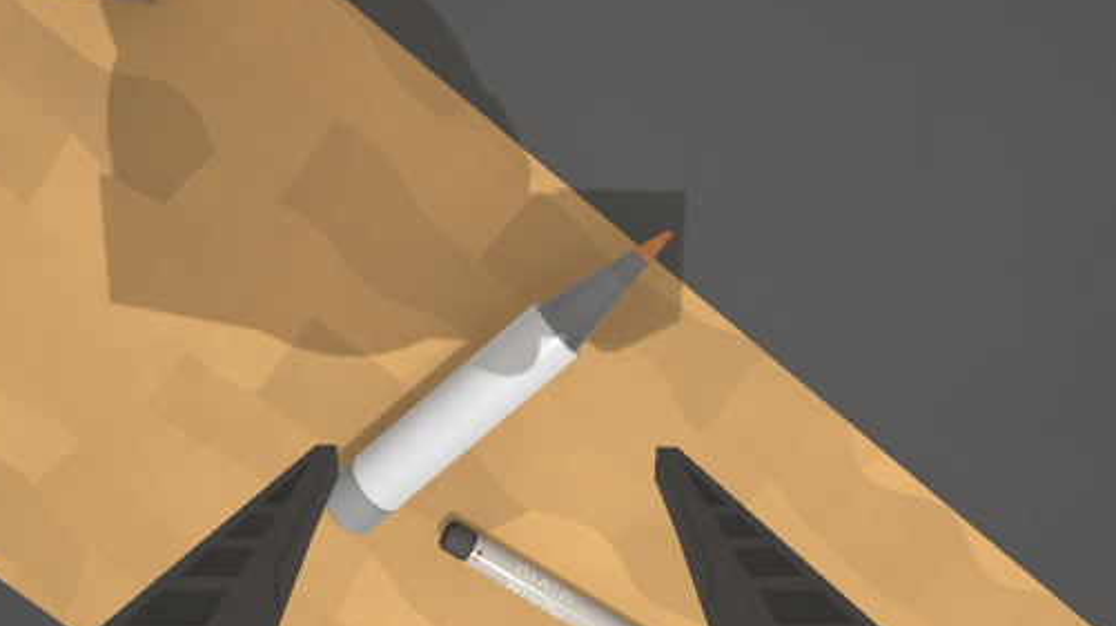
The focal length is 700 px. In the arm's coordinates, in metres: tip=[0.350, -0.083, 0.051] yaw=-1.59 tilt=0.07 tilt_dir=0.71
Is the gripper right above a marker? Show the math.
Marker: at (480, 395)
Going straight down, the gripper lands at: (504, 397)
Offset right in the picture ≈ -0.007 m
Offset up in the picture ≈ 0.000 m
Picture right, in the arm's axes = (cos(yaw), sin(yaw)) = (cos(-1.59), sin(-1.59)) = (-0.019, -1.000)
Picture up, in the arm's axes = (-sin(yaw), cos(yaw)) = (1.000, -0.019)
Move = offset right × picture right + offset up × picture up = -0.007 × (-0.019, -1.000) + 0.000 × (1.000, -0.019) = (0.000, 0.007) m
Goal = tip + move = (0.350, -0.083) + (0.000, 0.007) = (0.350, -0.076) m
Distance to move = √(0.000² + 0.007²) = 0.007 m
Lined up (within 0.02 m)? 0.007 < 0.02, so yes
